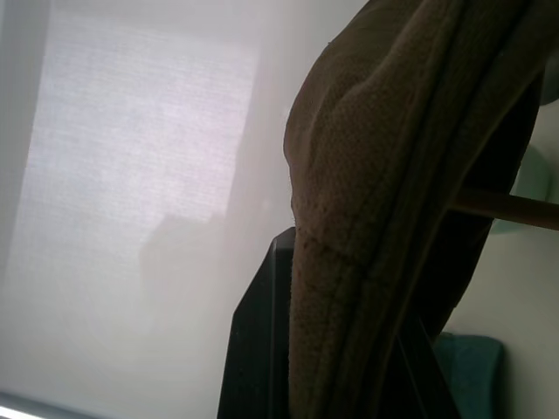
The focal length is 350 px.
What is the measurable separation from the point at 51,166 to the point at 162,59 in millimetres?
290

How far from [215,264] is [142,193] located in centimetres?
19.1

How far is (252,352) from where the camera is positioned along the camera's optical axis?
0.061m

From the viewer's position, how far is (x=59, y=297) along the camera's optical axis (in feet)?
2.234

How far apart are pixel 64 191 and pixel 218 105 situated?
337 millimetres

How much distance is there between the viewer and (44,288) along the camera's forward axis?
0.680 metres

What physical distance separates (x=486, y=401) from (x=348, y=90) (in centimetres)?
45.8

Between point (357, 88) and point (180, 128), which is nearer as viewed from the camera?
point (357, 88)

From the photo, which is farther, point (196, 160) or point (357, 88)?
point (196, 160)

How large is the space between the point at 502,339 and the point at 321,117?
0.458 metres

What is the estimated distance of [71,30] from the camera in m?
0.603

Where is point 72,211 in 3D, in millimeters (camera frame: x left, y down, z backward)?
(396, 2, -651)

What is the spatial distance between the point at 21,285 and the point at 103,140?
1.131 feet

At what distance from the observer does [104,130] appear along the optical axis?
626mm

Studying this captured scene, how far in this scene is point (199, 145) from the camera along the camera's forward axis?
627 mm

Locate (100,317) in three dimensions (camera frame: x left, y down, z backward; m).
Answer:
(0.358, 0.214, -0.684)

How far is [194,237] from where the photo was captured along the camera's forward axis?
653 millimetres

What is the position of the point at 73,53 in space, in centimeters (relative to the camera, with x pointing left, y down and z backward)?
(36.8, -28.2, -60.8)

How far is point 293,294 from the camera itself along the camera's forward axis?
61 millimetres

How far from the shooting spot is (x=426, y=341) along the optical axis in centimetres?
6.8
